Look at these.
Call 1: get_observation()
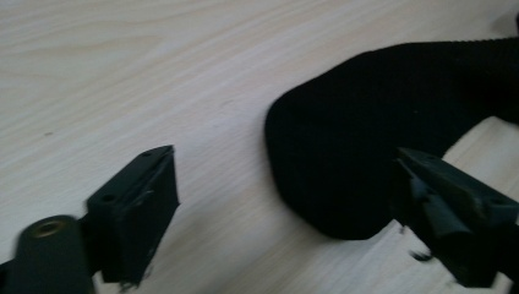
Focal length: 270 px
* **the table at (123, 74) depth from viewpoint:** 14.4 centimetres
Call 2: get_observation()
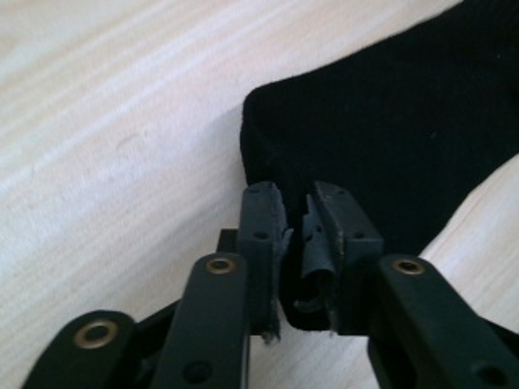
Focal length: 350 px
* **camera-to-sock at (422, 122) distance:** 14.8 centimetres
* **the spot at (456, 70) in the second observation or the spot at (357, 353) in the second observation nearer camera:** the spot at (357, 353) in the second observation
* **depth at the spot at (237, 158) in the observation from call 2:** 13.2 centimetres
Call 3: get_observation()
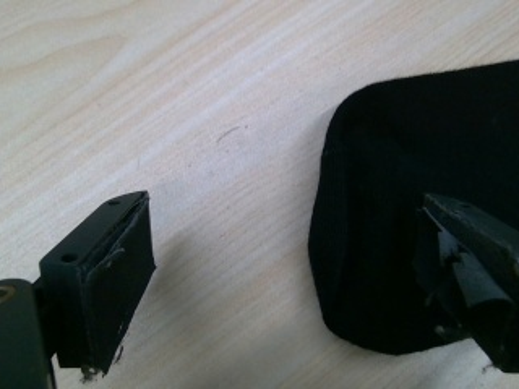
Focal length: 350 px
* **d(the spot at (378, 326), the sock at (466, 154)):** 5.7 centimetres
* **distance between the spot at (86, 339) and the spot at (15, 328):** 1.3 centimetres
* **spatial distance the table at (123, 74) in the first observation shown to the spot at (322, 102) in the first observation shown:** 11.2 centimetres
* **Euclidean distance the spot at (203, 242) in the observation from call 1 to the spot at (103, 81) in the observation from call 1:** 9.9 centimetres
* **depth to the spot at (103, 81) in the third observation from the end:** 14.0 centimetres
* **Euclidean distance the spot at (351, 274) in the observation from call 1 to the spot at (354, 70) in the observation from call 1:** 12.2 centimetres
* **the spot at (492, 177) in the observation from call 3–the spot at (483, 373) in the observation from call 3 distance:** 5.6 centimetres
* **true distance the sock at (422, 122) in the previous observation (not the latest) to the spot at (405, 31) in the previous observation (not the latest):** 5.4 centimetres
